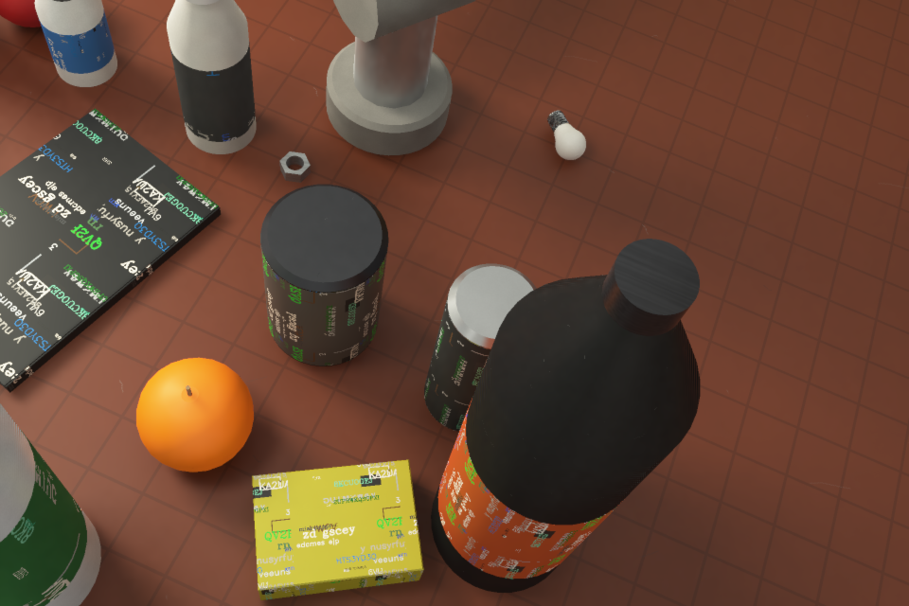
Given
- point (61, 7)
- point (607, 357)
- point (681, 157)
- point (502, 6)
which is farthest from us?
point (502, 6)

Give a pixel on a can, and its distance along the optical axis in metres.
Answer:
(469, 337), 0.506 metres

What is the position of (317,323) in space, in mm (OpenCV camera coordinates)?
(-82, 12, 569)

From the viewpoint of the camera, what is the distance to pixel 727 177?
749 millimetres

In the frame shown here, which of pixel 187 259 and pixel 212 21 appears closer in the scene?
pixel 212 21

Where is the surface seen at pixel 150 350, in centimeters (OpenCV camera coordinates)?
(-19.8, 3.1, 61.8)

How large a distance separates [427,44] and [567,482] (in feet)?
1.22

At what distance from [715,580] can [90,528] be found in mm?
377

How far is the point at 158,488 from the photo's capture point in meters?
0.58

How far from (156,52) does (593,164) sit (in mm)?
349

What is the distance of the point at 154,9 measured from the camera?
754 mm

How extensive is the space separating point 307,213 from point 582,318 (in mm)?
252

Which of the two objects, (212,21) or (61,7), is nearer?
(212,21)

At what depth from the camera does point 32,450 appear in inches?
16.96

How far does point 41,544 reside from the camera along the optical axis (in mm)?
447

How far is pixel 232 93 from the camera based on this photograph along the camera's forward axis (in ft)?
2.12

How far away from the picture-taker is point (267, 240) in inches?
21.33

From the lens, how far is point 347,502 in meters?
0.56
